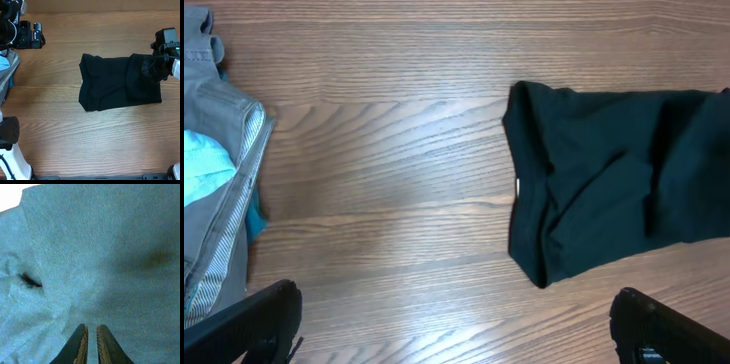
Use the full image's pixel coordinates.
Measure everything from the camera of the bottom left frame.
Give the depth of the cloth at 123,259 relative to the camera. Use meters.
Approximately 0.15 meters.

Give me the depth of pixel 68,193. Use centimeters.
Approximately 15 centimeters.

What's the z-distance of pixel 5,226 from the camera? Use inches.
Approximately 7 inches.

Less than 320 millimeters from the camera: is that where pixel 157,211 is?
Yes.

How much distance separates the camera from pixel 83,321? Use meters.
Approximately 0.17 meters.

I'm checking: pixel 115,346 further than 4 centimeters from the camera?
Yes.

